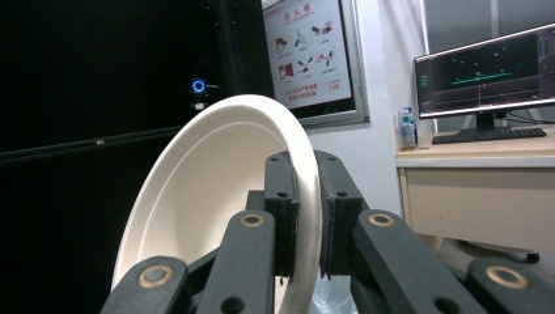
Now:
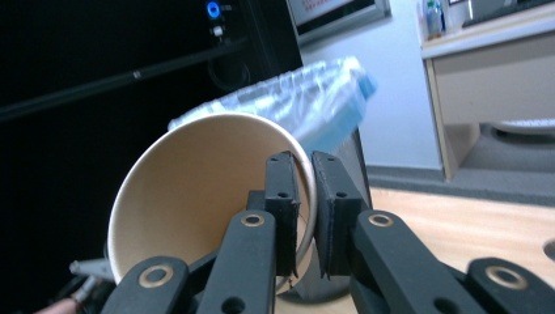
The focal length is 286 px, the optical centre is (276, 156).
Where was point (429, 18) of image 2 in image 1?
[404, 131]
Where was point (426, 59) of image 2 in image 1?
[399, 167]
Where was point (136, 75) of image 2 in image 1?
[100, 142]
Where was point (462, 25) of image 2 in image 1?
[432, 141]
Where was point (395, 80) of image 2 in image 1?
[369, 181]
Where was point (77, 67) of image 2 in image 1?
[31, 126]
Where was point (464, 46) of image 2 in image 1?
[435, 163]
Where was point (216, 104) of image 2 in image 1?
hidden
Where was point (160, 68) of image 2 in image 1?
[129, 137]
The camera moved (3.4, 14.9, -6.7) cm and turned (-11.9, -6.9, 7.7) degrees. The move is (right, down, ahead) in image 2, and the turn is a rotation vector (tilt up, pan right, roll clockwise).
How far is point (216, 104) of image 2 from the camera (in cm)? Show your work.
In image 1: hidden, so can't triangulate
Estimated depth ≈ 44.3 cm
